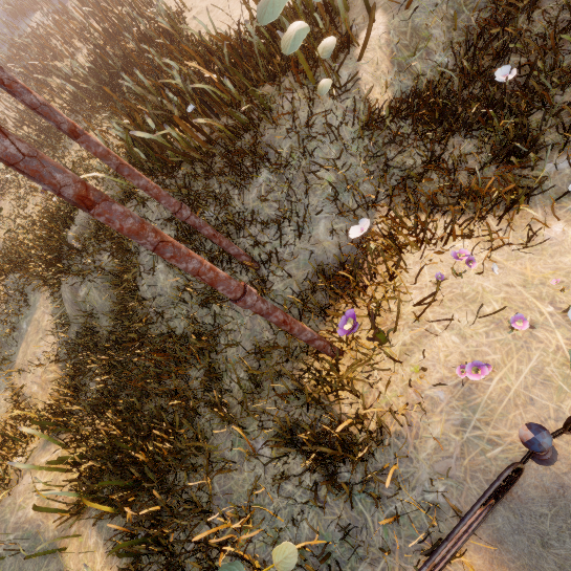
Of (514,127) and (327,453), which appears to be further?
(514,127)

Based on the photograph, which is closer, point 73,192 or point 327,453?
point 73,192

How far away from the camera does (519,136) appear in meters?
3.81

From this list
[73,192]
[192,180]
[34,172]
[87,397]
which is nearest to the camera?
[34,172]

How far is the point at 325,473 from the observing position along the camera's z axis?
3.59 metres

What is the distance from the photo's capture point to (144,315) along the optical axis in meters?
6.74

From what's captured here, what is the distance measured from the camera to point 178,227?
6.05 metres

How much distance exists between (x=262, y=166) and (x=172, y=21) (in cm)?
893

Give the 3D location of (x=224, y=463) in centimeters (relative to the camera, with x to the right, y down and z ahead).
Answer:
(-78, 230, 433)

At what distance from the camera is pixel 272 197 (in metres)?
5.54

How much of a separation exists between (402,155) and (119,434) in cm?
639

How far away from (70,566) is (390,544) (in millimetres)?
5296

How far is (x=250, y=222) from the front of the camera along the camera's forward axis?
5.44m

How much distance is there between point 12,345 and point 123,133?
6.96 metres

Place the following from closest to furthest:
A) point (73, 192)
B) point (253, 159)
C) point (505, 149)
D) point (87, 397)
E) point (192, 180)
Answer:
point (73, 192), point (505, 149), point (253, 159), point (192, 180), point (87, 397)

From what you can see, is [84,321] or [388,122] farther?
[84,321]

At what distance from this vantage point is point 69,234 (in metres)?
7.82

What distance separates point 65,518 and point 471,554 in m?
6.80

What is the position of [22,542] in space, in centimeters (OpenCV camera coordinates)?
(-478, 467, 614)

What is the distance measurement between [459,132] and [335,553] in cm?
516

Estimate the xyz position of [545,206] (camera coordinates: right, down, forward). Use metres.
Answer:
(2.89, -0.87, 3.69)

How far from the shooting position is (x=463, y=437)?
294 cm

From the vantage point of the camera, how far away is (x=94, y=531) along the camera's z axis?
5.23 metres
